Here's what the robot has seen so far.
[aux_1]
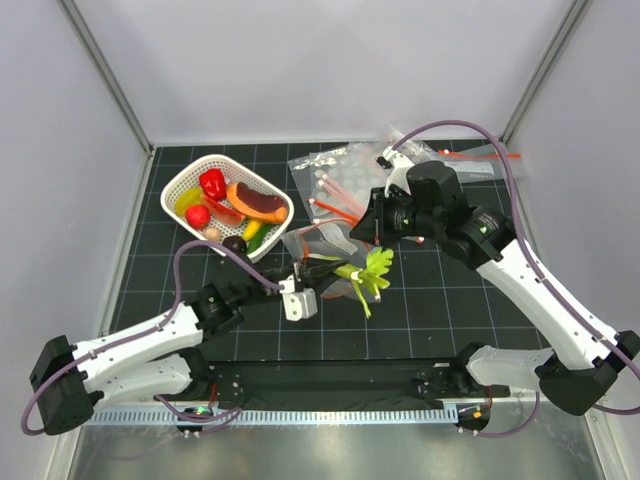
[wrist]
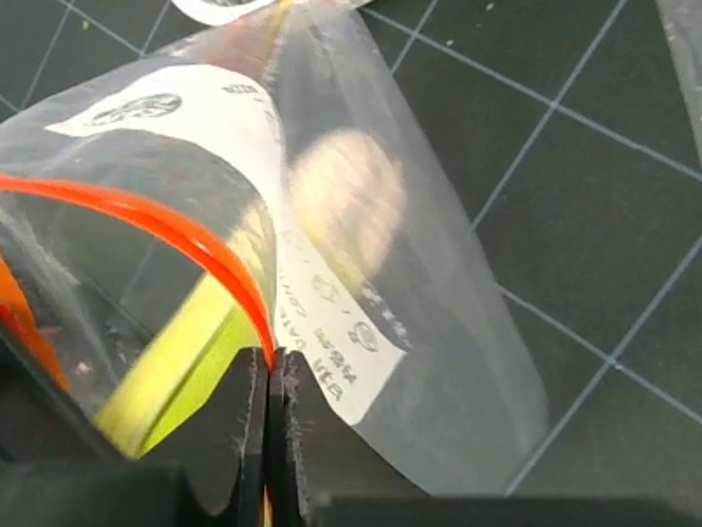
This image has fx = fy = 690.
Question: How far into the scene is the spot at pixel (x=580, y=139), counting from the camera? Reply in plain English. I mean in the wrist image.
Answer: 16.3 inches from the camera.

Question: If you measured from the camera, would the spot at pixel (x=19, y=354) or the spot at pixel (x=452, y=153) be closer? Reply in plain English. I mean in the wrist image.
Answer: The spot at pixel (x=19, y=354) is in front.

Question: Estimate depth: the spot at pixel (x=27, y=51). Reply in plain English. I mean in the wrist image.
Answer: That's 24.0 inches.

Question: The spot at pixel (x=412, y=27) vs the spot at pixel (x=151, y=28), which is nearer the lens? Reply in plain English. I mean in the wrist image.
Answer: Going with the spot at pixel (x=412, y=27).

